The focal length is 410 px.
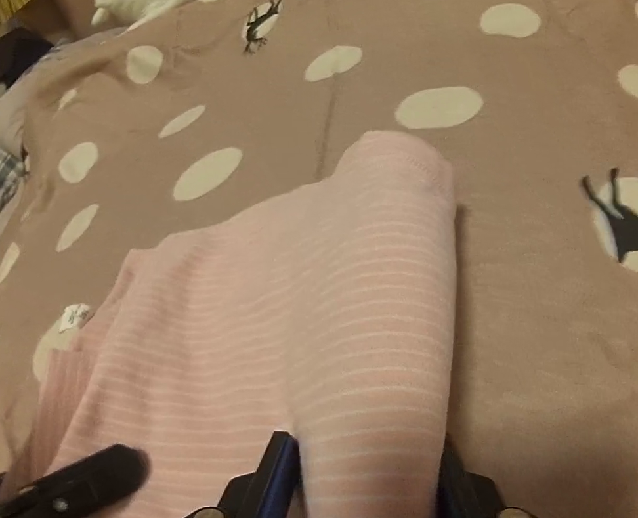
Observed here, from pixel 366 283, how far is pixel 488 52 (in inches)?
12.95

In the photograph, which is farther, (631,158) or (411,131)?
(411,131)

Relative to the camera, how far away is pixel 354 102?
13.41 inches

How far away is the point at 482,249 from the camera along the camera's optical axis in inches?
7.25

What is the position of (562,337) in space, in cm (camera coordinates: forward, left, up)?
(13.9, -9.7, -2.8)

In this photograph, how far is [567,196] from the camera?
0.614 feet

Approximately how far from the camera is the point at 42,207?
1.694 feet

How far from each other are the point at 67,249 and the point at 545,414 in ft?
1.489

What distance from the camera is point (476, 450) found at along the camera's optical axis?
0.401 feet

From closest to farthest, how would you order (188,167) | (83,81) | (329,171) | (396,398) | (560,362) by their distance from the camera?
(396,398) < (560,362) < (329,171) < (188,167) < (83,81)

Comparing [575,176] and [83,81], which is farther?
[83,81]

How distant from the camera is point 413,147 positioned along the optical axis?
17.3 cm

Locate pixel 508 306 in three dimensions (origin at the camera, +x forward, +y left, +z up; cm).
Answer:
(15.8, -8.0, -1.8)

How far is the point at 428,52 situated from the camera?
1.194ft

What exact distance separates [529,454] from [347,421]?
70mm

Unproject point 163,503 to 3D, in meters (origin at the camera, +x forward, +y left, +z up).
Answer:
(0.123, 0.061, -0.087)

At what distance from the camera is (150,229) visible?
323 mm

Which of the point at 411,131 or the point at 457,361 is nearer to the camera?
the point at 457,361

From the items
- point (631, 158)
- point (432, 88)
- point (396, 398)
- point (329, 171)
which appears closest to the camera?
point (396, 398)

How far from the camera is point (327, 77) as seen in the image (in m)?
0.402

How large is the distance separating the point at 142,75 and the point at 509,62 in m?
0.515

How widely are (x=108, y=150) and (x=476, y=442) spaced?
601 millimetres

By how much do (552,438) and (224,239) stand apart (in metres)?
0.180
